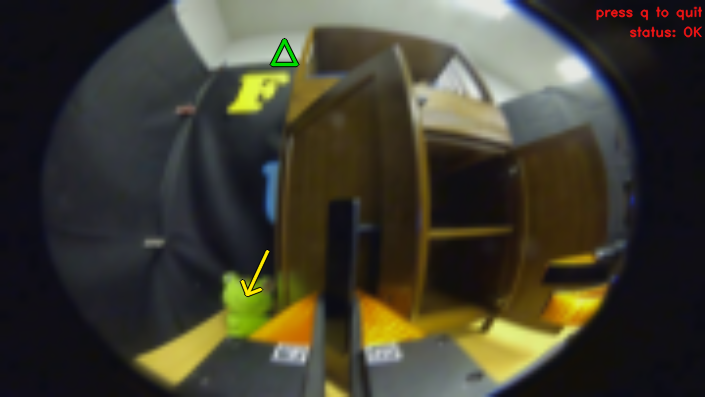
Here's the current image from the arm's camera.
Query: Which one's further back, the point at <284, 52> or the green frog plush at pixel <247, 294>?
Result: The point at <284, 52>.
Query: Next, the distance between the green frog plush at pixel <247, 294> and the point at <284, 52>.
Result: Around 151.0 cm.
